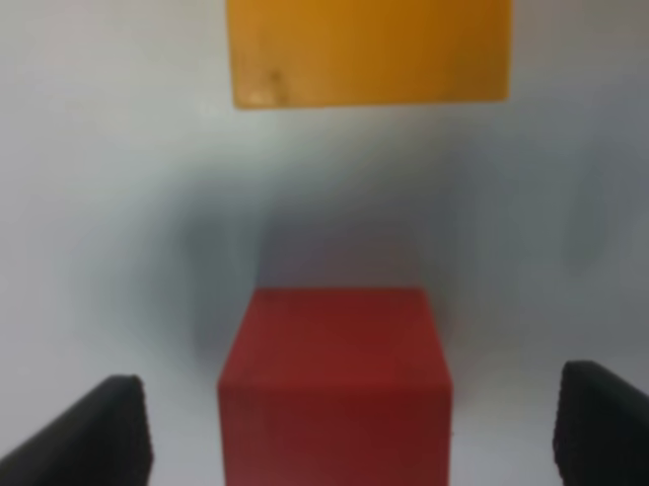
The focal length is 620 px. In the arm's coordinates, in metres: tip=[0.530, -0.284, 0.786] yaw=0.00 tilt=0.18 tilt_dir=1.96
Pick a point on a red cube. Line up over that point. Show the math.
Red cube: pixel (335, 385)
Spot straight below the gripper: (339, 397)
Gap right in the picture ≈ -0.001 m
Gap up in the picture ≈ 0.012 m
Picture right, in the arm's axes = (cos(yaw), sin(yaw)) = (cos(0.00), sin(0.00)) = (1.000, 0.000)
Picture up, in the arm's axes = (-sin(yaw), cos(yaw)) = (0.000, 1.000)
Move = gap right · picture right + gap up · picture up = -0.001 · (1.000, 0.000) + 0.012 · (0.000, 1.000) = (-0.001, 0.012) m
New position = tip + move = (0.530, -0.284) + (-0.001, 0.012) = (0.529, -0.272) m
Distance to move = √((-0.001)² + 0.012²) = 0.012 m
Already lined up (within 0.02 m)? 0.012 < 0.02, so yes
